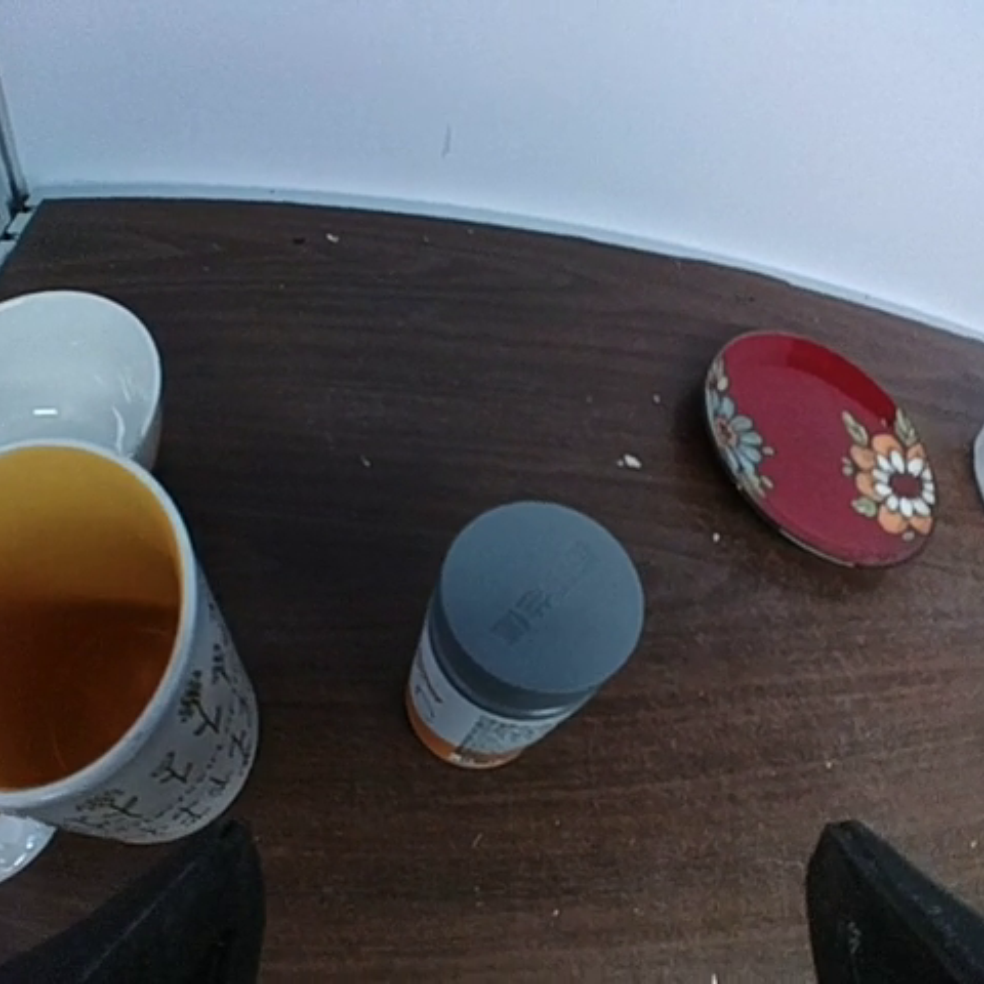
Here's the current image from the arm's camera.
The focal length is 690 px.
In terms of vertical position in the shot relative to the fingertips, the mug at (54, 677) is further up.
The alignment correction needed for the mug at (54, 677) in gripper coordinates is 16.8 cm to the left and 4.7 cm down.
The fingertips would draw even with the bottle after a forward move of 7.8 cm.
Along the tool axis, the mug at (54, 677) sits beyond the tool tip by 9.1 cm.
